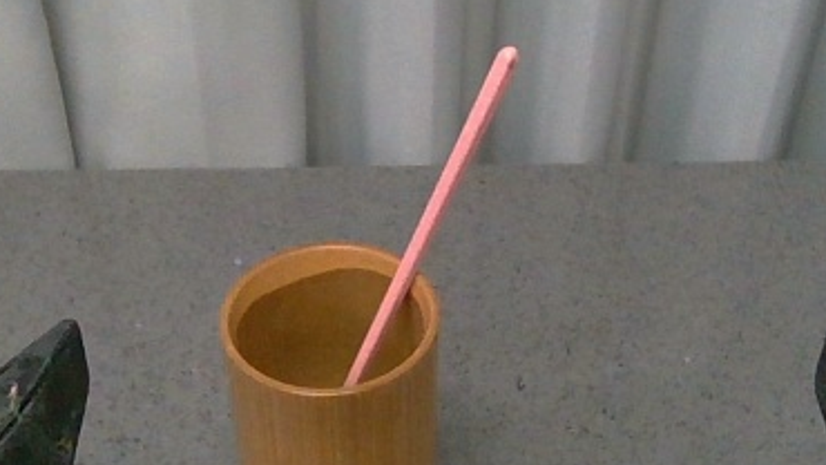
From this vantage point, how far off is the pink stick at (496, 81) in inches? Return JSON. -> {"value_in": 12.7}
